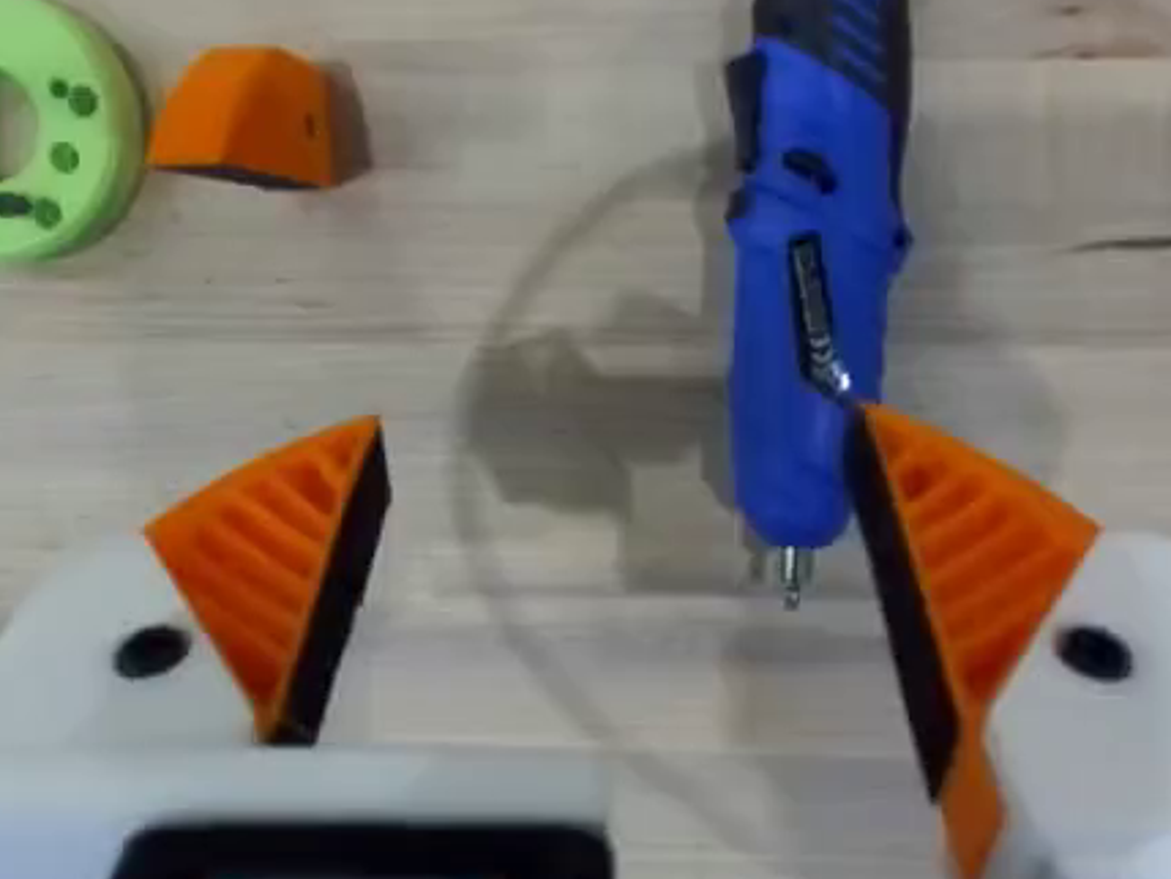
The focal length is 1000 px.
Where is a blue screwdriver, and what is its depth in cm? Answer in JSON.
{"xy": [820, 72], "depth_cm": 28.9}
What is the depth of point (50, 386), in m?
0.357
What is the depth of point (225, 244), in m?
0.346
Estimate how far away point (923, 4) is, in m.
0.320
